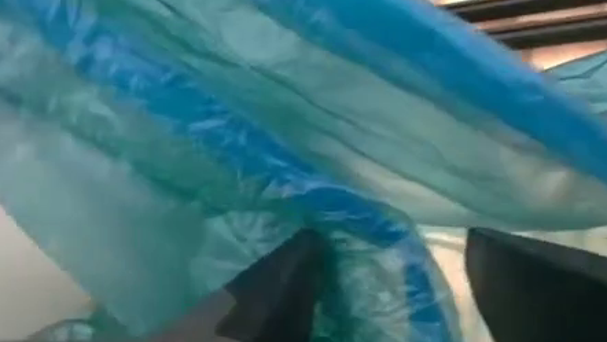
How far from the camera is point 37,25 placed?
11.3 centimetres

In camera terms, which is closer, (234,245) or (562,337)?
(562,337)

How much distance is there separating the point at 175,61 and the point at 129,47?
0.037 feet

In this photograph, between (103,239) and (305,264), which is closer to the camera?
(305,264)

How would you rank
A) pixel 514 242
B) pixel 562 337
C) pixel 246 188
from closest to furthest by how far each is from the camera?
1. pixel 562 337
2. pixel 514 242
3. pixel 246 188

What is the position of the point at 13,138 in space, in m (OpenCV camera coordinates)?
(-0.075, -0.009, 0.122)

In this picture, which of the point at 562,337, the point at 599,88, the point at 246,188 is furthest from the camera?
the point at 599,88

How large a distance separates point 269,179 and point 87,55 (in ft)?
0.174

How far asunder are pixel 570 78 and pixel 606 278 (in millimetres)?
401

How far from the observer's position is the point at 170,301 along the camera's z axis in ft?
0.401

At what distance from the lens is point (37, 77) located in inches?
4.58

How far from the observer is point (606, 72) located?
0.376 metres

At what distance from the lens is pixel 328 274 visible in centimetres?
10.4

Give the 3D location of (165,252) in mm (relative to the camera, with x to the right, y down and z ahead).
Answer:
(-36, 21, 120)

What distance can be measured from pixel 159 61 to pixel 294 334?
72 millimetres

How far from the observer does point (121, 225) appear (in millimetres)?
121

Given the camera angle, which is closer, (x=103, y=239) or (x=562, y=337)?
(x=562, y=337)

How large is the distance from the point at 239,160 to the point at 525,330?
0.227 feet

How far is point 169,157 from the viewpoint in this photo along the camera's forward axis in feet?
0.369

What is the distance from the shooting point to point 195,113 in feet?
0.356

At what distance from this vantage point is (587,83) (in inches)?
14.89

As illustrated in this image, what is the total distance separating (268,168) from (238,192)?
0.036ft

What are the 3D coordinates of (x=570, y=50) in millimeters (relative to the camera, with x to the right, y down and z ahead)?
(281, -128, 439)
